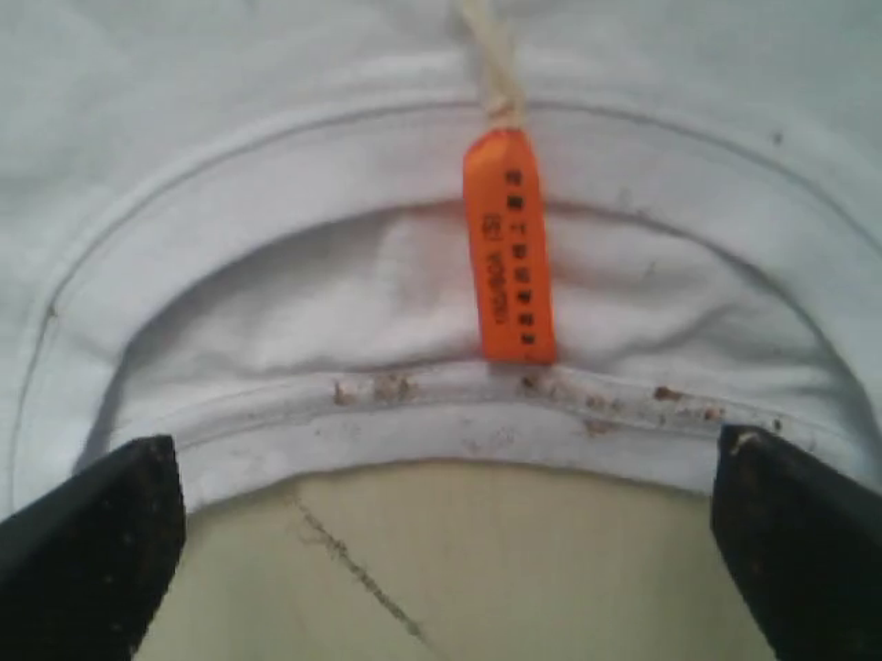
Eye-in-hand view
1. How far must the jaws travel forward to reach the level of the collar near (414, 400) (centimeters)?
about 2.5 centimeters
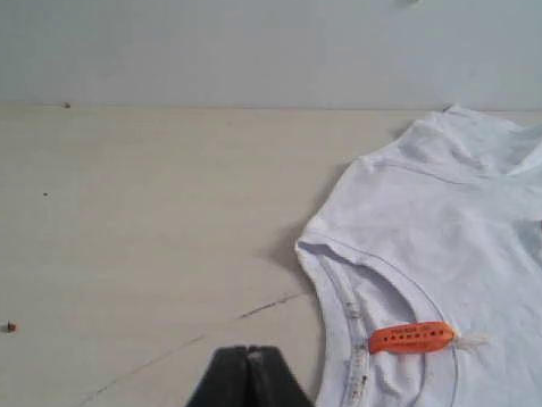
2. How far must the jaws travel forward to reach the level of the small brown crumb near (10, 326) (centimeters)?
about 22.6 centimeters
